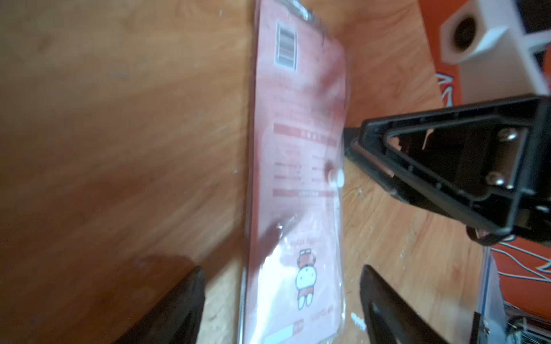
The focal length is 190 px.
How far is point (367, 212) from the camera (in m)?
0.18
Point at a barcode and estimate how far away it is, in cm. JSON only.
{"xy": [285, 41], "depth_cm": 13.0}
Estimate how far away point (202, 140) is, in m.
0.10
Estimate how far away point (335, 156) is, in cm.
15.2
